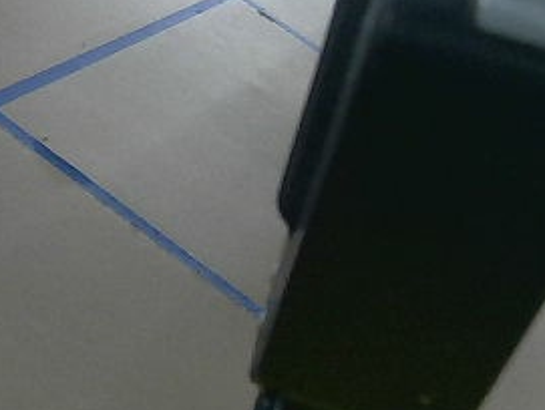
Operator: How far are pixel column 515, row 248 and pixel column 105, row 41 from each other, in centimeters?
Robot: approx. 59.3 cm
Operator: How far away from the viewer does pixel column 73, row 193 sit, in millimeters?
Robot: approx. 501 mm
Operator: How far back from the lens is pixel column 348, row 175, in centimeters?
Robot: approx. 9.4 cm
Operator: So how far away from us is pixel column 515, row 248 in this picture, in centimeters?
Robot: approx. 9.4 cm
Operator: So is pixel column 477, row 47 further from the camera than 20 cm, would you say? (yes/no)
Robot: no
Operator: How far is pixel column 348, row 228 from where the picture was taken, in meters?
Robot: approx. 0.098 m
